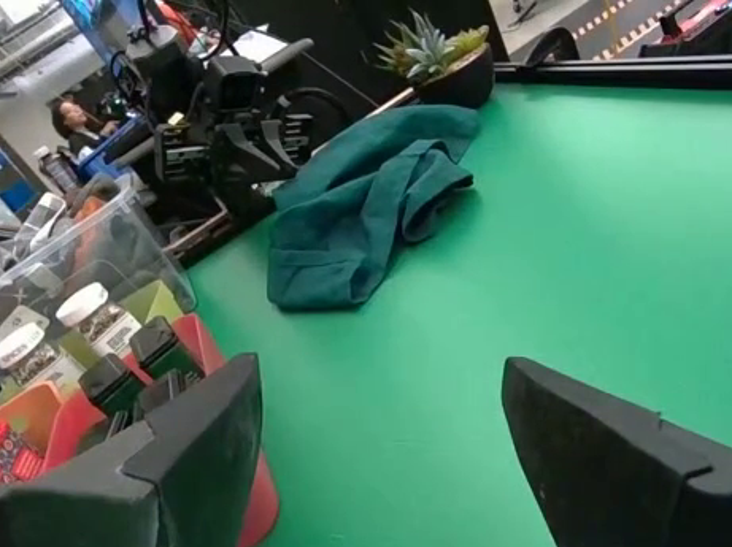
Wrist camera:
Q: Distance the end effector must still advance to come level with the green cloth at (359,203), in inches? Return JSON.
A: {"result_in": 16.1}
